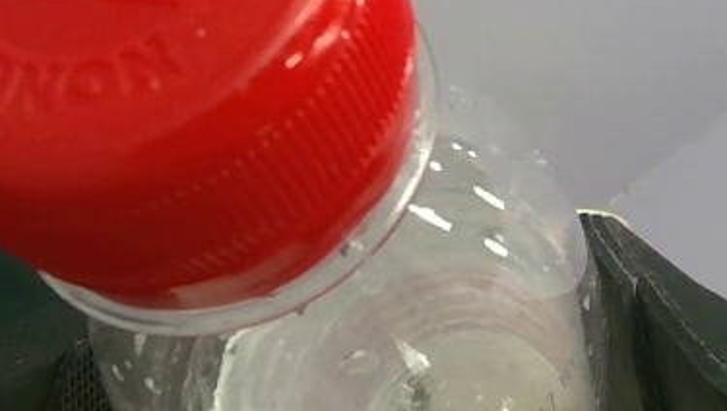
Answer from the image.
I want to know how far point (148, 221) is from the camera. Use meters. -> 0.065 meters
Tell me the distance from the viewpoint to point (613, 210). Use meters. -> 1.063 meters
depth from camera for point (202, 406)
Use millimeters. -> 96 millimeters
